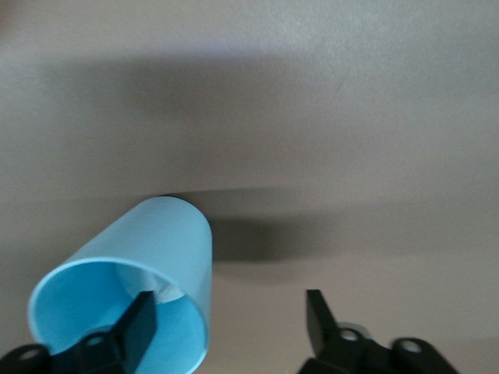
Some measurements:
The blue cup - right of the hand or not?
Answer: Nope
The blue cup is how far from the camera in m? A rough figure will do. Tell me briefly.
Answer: Close to 0.13 m.
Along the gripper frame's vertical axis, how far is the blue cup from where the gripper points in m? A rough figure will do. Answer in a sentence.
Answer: It's 0.04 m up.
